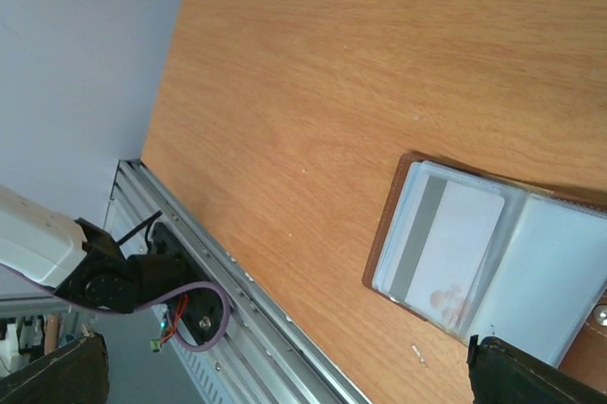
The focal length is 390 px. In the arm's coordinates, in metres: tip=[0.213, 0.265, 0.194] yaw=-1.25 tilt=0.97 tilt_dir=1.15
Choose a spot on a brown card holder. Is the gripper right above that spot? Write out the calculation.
Brown card holder: at (583, 363)
Spot straight below the gripper: (516, 312)
Offset right in the picture ≈ 0.026 m
Offset up in the picture ≈ -0.022 m
Picture right, in the arm's axes = (cos(yaw), sin(yaw)) = (cos(-1.25), sin(-1.25)) = (0.315, -0.949)
Picture up, in the arm's axes = (-sin(yaw), cos(yaw)) = (0.949, 0.315)
Move = offset right × picture right + offset up × picture up = 0.026 × (0.315, -0.949) + (-0.022) × (0.949, 0.315) = (-0.013, -0.032) m
New position = tip + move = (0.213, 0.265) + (-0.013, -0.032) = (0.200, 0.233) m
Distance to move = √((-0.013)² + (-0.032)²) = 0.035 m
Lined up (within 0.02 m)? 0.035 ≥ 0.02, so no
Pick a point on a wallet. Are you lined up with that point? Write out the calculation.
Wallet: at (483, 253)
Spot straight below the gripper: (516, 312)
Offset right in the picture ≈ -0.018 m
Offset up in the picture ≈ 0.031 m
Picture right, in the arm's axes = (cos(yaw), sin(yaw)) = (cos(-1.25), sin(-1.25)) = (0.315, -0.949)
Picture up, in the arm's axes = (-sin(yaw), cos(yaw)) = (0.949, 0.315)
Move = offset right × picture right + offset up × picture up = -0.018 × (0.315, -0.949) + 0.031 × (0.949, 0.315) = (0.024, 0.027) m
New position = tip + move = (0.213, 0.265) + (0.024, 0.027) = (0.237, 0.292) m
Distance to move = √(0.024² + 0.027²) = 0.036 m
Lined up (within 0.02 m)? 0.036 ≥ 0.02, so no
